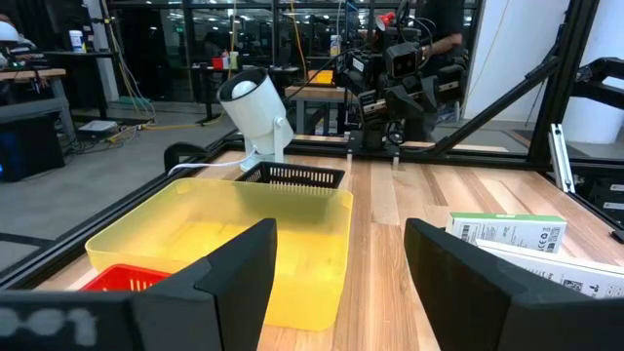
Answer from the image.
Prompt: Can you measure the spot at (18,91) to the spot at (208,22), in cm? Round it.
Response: It's about 214 cm.

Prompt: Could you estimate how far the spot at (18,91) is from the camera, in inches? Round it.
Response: That's 122 in.

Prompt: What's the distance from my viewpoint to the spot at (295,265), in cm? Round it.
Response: Around 38 cm.

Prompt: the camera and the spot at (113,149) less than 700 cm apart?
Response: yes

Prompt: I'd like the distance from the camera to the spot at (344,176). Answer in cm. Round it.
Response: Depth: 66 cm.

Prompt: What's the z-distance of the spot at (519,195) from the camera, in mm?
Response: That's 594 mm.

